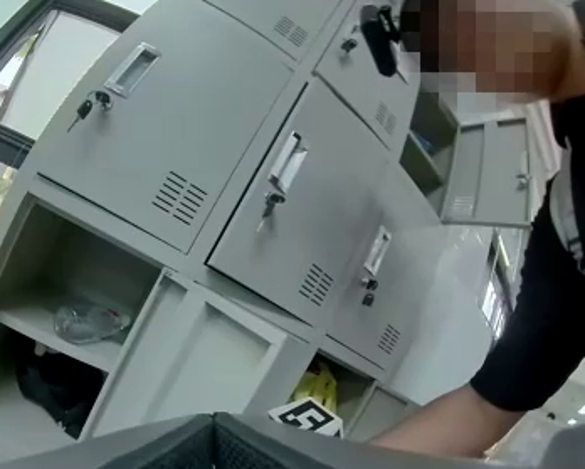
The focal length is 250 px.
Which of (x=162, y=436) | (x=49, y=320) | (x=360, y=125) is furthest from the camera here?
(x=360, y=125)

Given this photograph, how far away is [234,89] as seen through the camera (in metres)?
0.43

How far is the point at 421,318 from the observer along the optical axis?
711 millimetres

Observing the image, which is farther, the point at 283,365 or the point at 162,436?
the point at 283,365

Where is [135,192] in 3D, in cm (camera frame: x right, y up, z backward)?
(-22.3, 7.2, -33.0)

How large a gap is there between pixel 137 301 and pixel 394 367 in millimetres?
777

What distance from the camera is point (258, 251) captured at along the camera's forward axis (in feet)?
1.38

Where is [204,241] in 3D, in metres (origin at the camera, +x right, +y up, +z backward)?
(-0.136, -0.007, -0.385)

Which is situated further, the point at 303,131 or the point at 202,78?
the point at 303,131

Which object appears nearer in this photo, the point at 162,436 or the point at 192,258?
the point at 162,436

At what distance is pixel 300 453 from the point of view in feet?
0.20

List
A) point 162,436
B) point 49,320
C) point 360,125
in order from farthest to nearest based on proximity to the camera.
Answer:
point 360,125, point 49,320, point 162,436

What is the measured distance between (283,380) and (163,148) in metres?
0.47

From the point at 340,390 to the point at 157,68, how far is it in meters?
0.86

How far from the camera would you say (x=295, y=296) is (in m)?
0.46

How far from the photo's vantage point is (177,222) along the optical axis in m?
0.36

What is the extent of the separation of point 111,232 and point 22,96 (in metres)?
1.28

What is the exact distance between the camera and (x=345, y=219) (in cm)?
53.7

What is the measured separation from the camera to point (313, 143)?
1.639 feet

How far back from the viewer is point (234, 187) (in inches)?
16.49

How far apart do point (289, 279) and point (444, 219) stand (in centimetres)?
57.6

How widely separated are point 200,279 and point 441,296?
2.264ft

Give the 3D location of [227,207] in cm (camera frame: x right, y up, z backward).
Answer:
(-10.2, 4.6, -41.0)
